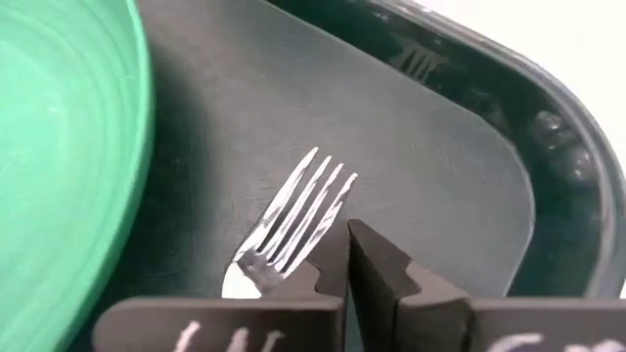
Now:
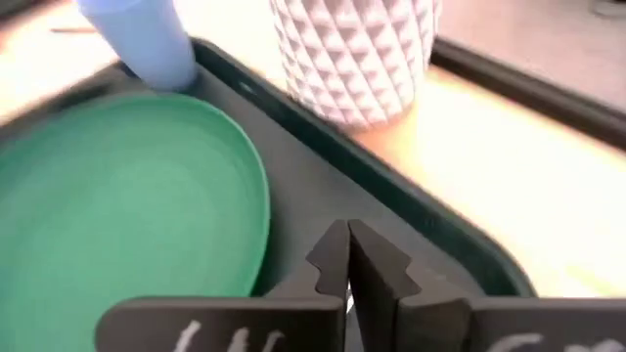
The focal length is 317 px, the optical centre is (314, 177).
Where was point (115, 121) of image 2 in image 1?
out of view
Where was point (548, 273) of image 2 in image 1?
[595, 104]
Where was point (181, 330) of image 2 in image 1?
on the gripper
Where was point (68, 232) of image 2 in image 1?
out of view
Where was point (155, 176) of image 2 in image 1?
out of view
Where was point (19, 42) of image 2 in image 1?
out of view
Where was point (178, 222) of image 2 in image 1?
[0, 122]
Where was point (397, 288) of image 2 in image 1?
on the gripper
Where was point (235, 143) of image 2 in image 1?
out of view
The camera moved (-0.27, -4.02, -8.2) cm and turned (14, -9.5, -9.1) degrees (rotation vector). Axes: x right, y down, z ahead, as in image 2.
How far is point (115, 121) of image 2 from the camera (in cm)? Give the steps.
In image 1: out of view, so can't triangulate
Estimated depth ≈ 27.4 cm
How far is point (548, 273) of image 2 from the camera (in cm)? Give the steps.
In image 1: (595, 104)
Lens distortion: small
Corrected for the turn = (595, 104) rotated by (-14, 9.5, 9.1) degrees = (706, 234)
Disparity in x = 706 - 548 = 158 px
Pixels from centre = 706 - 314 = 392 px
Depth = (focal length * move right - pixels from centre * move ahead) / disparity = (317 * (-0.27) - 392 * (-8.2)) / 158 = (-85.59 - (-3214.4)) / 158 = 3128.81 / 158 = 19.8 cm
